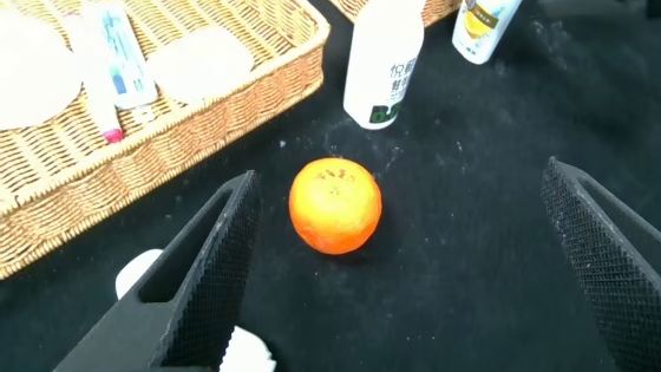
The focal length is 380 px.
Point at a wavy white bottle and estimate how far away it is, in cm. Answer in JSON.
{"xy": [390, 27], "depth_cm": 29.4}
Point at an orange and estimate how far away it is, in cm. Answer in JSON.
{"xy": [334, 198], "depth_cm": 27.2}
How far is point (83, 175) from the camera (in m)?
0.259
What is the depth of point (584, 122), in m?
0.439
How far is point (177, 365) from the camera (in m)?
0.068
